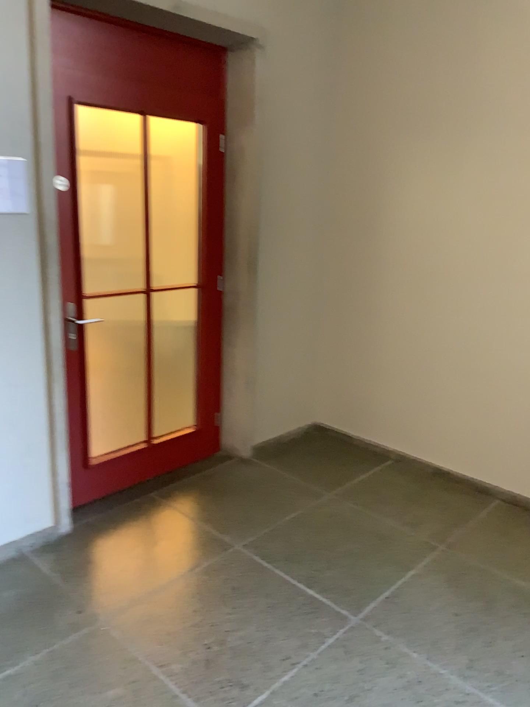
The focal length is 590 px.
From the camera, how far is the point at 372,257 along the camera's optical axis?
368cm

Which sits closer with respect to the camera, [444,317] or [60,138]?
[60,138]

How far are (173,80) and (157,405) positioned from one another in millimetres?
1744

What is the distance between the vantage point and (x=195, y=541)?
278 centimetres

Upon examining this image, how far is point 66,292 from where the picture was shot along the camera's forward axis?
2.77 meters

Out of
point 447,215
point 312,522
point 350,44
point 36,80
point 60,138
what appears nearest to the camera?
point 36,80

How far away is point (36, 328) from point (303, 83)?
2.15m

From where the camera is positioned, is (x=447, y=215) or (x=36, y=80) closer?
(x=36, y=80)

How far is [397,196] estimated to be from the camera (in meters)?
3.50

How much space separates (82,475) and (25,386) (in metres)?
0.72

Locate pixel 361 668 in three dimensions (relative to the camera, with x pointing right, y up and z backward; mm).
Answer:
(347, -1145, -2082)

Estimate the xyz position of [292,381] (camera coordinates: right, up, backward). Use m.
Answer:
(0.19, -0.24, -3.98)

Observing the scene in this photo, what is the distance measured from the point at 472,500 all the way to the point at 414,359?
2.87 ft

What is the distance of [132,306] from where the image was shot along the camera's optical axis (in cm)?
308

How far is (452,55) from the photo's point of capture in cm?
313

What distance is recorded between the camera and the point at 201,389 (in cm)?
356

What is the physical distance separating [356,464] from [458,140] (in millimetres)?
1974

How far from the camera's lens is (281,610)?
92.7 inches

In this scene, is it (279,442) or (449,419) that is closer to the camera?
(449,419)

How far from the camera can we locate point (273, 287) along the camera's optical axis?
3.64 meters

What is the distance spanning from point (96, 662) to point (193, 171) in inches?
94.0

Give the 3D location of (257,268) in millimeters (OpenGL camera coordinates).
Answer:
(-43, 464, -3498)

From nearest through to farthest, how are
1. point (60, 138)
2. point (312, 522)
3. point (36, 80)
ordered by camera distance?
point (36, 80) → point (60, 138) → point (312, 522)
